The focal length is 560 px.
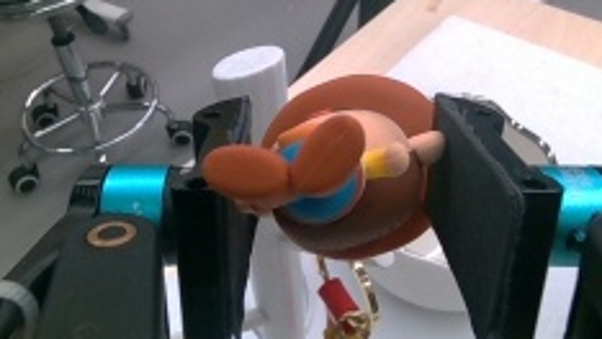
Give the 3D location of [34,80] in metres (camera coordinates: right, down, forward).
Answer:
(-0.746, -0.249, 1.539)

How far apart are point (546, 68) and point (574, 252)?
51.4 cm

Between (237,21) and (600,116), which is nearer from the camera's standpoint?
(600,116)

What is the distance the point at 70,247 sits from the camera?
6.9 cm

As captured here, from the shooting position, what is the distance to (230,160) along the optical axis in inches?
3.13

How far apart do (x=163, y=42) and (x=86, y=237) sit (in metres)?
1.654

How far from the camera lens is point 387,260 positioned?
1.022 ft

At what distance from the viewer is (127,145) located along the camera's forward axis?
4.278 feet

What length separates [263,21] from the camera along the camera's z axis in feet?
5.551

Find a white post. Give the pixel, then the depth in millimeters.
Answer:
[255,83], 143 millimeters

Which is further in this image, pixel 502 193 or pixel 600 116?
pixel 600 116

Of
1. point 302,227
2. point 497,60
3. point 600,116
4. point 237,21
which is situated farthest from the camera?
point 237,21

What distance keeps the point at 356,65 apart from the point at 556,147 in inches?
8.22

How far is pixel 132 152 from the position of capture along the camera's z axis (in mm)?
1287

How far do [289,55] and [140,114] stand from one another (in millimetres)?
461

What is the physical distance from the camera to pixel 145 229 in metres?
0.074

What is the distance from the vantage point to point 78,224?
0.242 feet

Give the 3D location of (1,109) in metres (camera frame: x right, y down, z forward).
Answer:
(-0.800, -0.162, 1.466)
